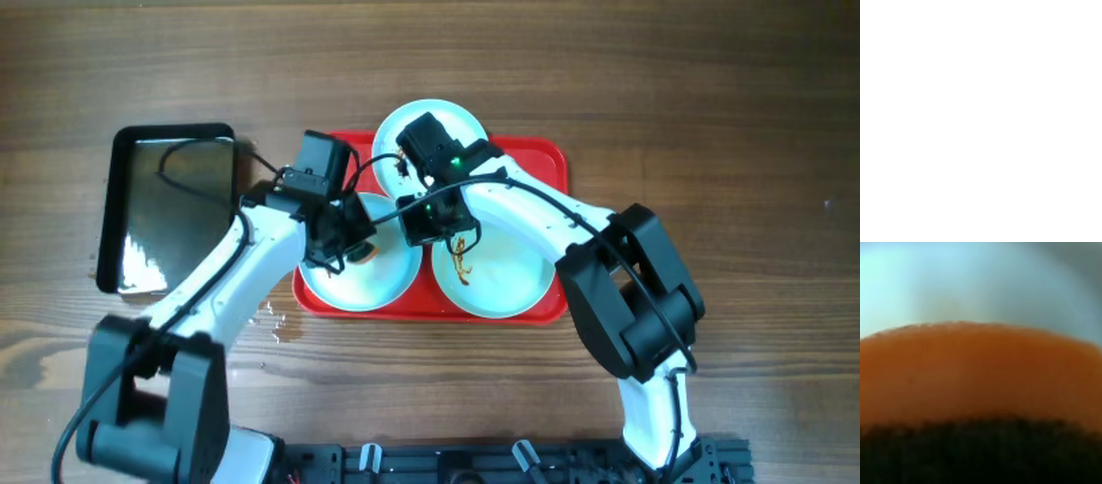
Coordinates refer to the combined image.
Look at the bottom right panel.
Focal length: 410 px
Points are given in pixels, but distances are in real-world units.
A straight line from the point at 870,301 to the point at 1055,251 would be 0.056 meters long.
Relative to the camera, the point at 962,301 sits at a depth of 0.128 meters.
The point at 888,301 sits 0.122 meters from the camera.
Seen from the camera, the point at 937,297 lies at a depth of 0.125 meters.
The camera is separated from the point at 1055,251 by 0.124 meters.
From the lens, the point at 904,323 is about 0.125 meters away.
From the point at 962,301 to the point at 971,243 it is 0.017 meters.
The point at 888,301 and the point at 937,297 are 0.015 meters apart.
